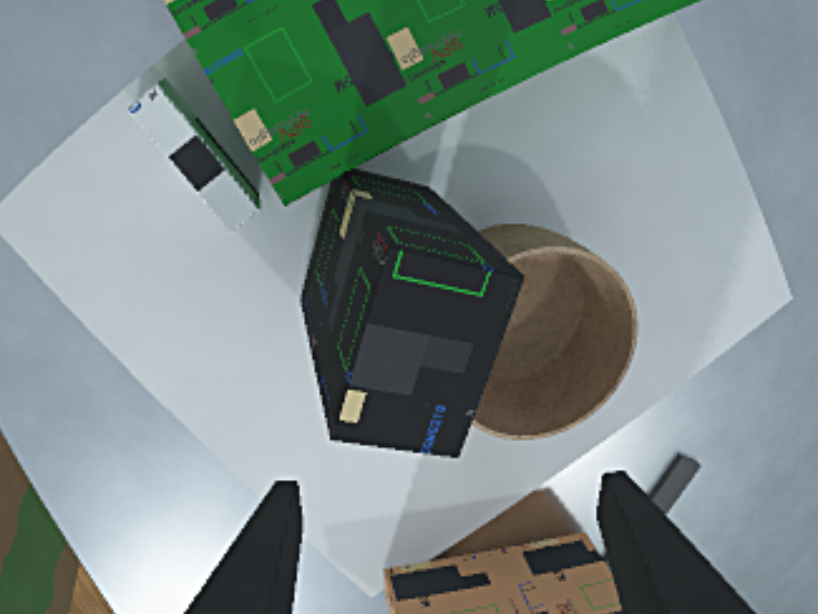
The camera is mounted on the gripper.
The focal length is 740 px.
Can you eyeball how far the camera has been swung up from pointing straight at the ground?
approx. 25°

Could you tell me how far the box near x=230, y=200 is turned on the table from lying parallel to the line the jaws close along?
approx. 57°

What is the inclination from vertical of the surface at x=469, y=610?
approx. 0°

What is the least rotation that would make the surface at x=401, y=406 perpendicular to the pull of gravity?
approx. 0°

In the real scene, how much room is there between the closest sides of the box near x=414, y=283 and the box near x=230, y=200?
approx. 3.0 centimeters

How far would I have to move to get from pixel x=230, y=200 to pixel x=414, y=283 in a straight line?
approx. 11.2 centimeters

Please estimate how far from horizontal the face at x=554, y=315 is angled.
approx. 0°

